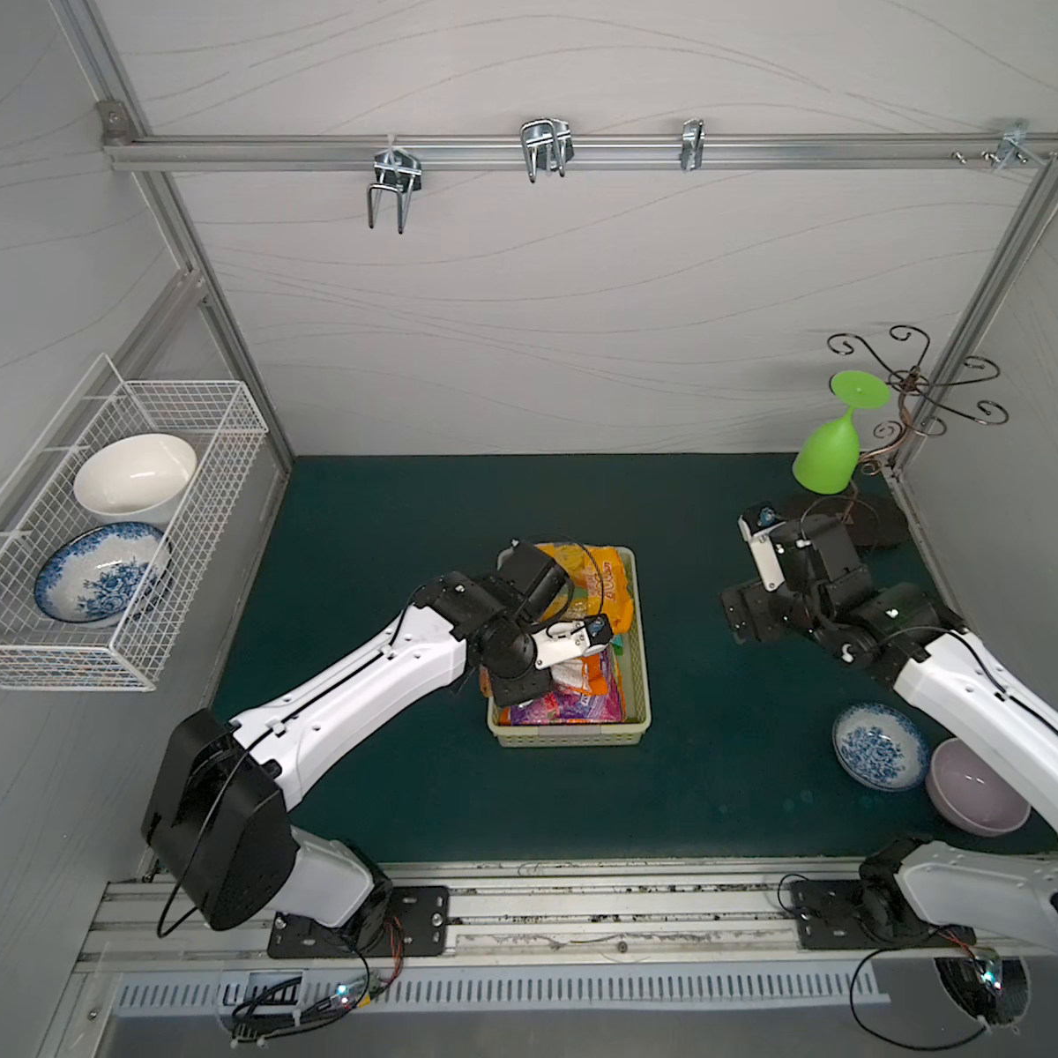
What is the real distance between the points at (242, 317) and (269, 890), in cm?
88.0
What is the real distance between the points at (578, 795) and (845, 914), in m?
0.340
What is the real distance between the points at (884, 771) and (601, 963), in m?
0.437
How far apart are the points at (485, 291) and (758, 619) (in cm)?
64.4
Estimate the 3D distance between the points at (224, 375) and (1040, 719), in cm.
116.4
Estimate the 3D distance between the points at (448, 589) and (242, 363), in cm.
72.0
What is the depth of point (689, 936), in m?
0.742
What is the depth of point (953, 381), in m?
1.115
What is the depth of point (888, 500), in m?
1.206
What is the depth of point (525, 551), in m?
0.662
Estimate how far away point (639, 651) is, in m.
0.895
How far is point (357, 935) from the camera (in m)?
0.654
